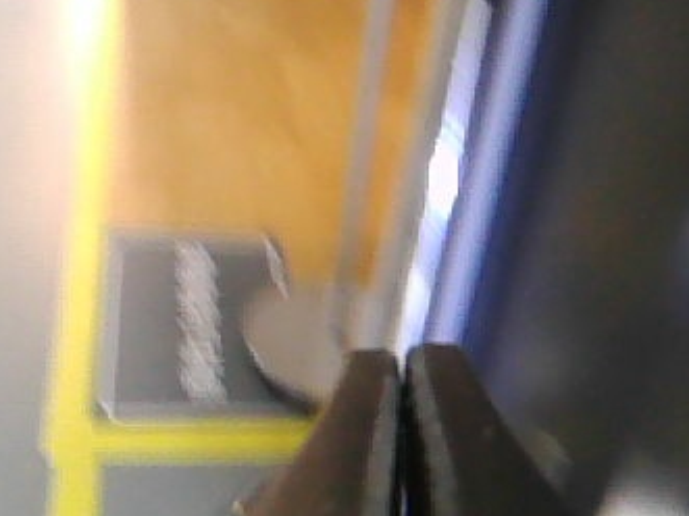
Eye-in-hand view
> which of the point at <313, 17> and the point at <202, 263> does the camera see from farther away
point at <313, 17>
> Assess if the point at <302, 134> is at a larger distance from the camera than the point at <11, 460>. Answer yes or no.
yes
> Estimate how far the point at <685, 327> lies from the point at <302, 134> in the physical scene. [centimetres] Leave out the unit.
130
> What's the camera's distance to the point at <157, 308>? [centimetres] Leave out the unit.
162
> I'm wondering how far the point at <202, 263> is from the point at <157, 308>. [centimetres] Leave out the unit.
13
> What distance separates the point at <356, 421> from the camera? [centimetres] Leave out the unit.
10
